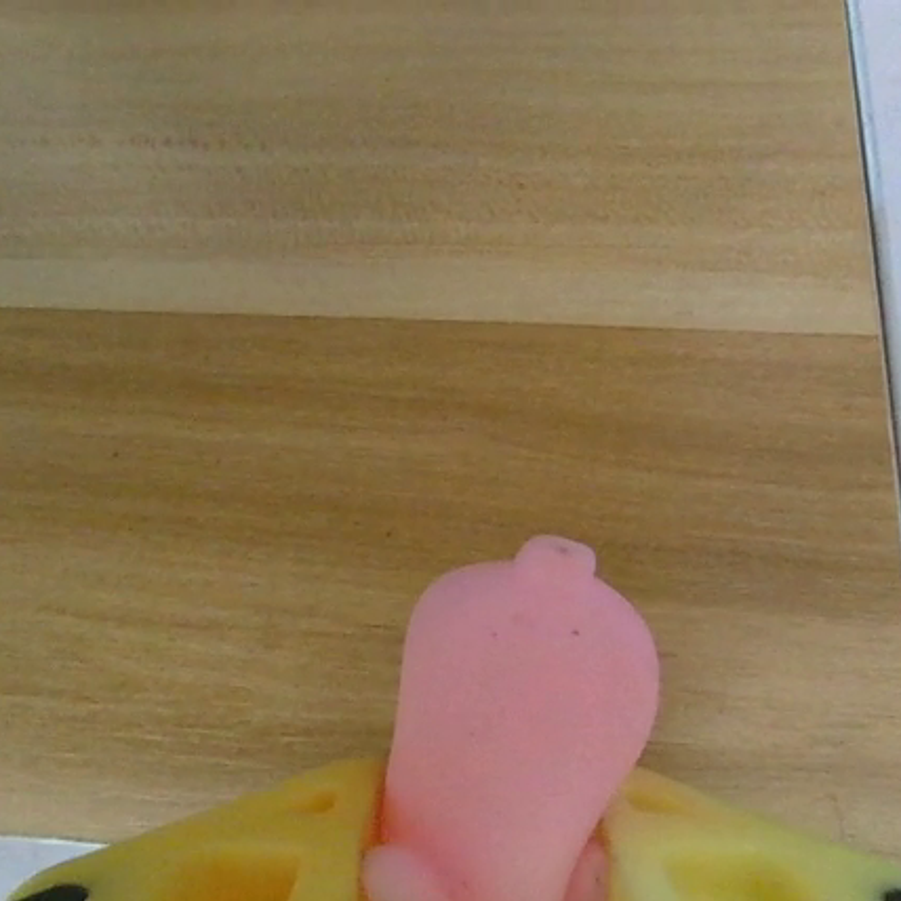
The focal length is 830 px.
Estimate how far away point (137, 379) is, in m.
0.12
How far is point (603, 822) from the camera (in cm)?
7.5
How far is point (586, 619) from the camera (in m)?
0.07
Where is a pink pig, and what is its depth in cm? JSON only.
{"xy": [531, 668], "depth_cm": 7.1}
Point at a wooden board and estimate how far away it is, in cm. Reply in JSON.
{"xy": [228, 321], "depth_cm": 12.2}
